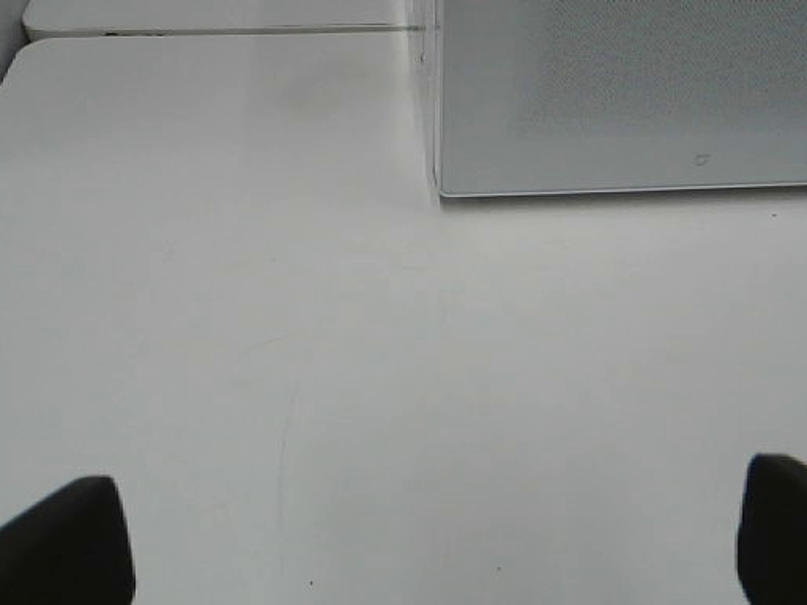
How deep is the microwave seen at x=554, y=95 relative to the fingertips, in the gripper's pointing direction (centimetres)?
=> 41.3 cm in the pointing direction.
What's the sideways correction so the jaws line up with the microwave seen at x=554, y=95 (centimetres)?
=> I'd say 8.0 cm right.
